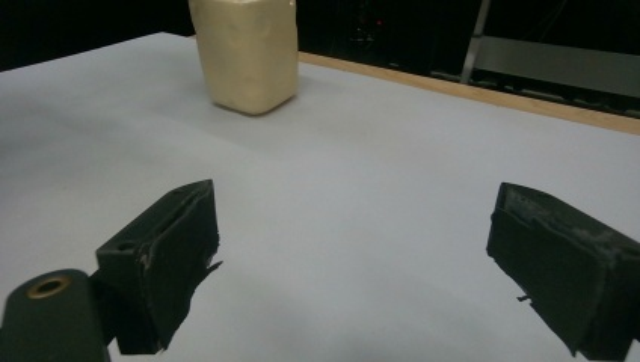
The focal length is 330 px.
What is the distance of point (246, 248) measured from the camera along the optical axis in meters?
0.207

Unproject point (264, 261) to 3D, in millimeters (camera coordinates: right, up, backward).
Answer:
(-33, -49, -199)

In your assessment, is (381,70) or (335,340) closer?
(335,340)

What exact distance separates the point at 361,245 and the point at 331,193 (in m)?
0.053

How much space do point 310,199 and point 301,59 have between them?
37.6 cm

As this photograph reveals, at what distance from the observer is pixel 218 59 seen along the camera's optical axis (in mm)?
318

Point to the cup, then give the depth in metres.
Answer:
(245, 52), 0.299 metres

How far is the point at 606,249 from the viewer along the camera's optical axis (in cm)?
6.0

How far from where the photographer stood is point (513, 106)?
16.38 inches

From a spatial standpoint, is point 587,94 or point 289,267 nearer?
point 289,267

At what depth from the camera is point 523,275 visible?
80mm

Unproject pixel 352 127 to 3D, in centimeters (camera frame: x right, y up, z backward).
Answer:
(3.3, 5.3, -33.0)

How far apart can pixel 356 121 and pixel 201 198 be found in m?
0.274

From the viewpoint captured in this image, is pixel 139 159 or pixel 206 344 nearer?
pixel 206 344

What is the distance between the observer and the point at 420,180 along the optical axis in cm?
26.2

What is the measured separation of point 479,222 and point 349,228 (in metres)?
0.090

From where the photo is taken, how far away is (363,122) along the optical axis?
337mm

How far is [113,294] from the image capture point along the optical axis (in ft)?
0.198
